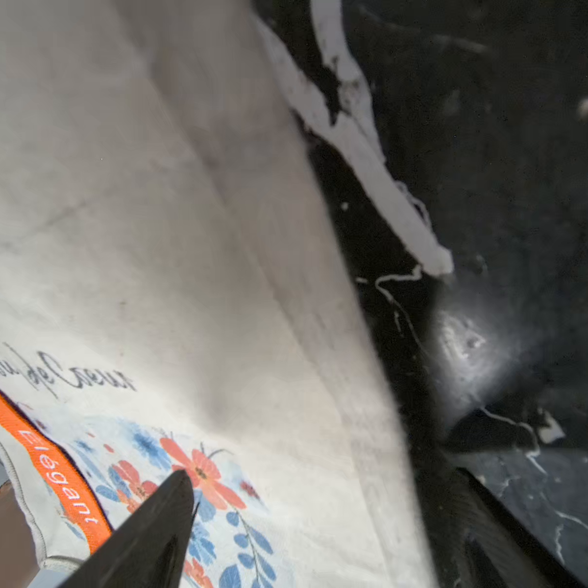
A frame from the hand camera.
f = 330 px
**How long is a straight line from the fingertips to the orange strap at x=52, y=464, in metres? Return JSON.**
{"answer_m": 0.227}

